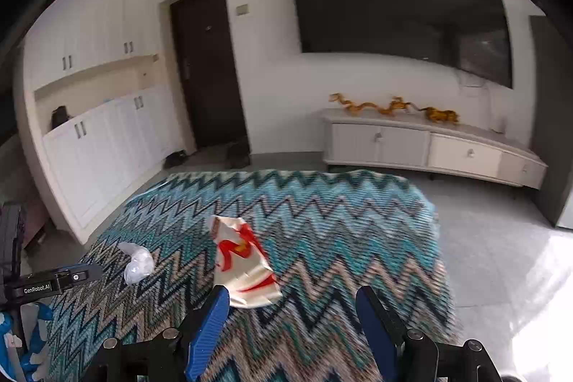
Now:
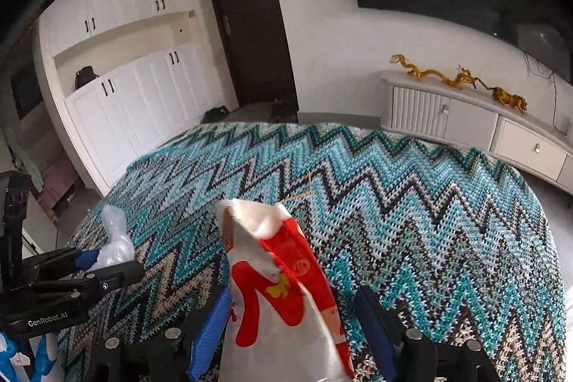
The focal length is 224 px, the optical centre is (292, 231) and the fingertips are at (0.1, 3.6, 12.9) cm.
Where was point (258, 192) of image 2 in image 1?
[225, 215]
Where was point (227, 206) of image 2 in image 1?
[214, 218]
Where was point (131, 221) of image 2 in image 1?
[141, 239]
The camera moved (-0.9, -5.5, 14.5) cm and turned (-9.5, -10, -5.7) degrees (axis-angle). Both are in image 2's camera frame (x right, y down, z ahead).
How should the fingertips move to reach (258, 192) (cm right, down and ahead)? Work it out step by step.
Match in image 1: (225, 215)
Lens distortion: small
Without the rotation = (225, 215) rotated by (9.5, 10, 5.7) degrees = (268, 173)
Shift in y = 173 - 192 = -19 px
Pixels from centre = 173 - 231 = -58 px
Depth = (focal length * move down - pixels from centre * move ahead) / shift = (224 * (-5.5) - (-58) * 14.5) / (-19) = (-1232 - (-841)) / (-19) = -391 / (-19) = 20.6 cm
Right of the camera = (x - centre x) * depth / focal length = (258 - 292) * 20.6 / 224 = -3.1 cm
Down from the camera = (y - centre y) * depth / focal length = (192 - 231) * 20.6 / 224 = -3.6 cm
From the fingertips = (right, down, depth) - fingertips = (-3.1, -3.6, 20.6) - (0.1, 3.6, 12.9) = (-3.2, -7.2, 7.7) cm
Is that point where the fingertips would close? no
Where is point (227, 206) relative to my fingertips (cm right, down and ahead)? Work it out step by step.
Match in image 1: (214, 218)
Lens distortion: too large to triangulate
Depth ≈ 12.8 cm
Right of the camera ≈ -3.9 cm
Down from the camera ≈ -1.5 cm
From the fingertips = (right, down, depth) - fingertips = (-3.9, -1.5, 12.8) - (0.1, 3.6, 12.9) = (-4.0, -5.1, -0.1) cm
Is that point where the fingertips would close? no
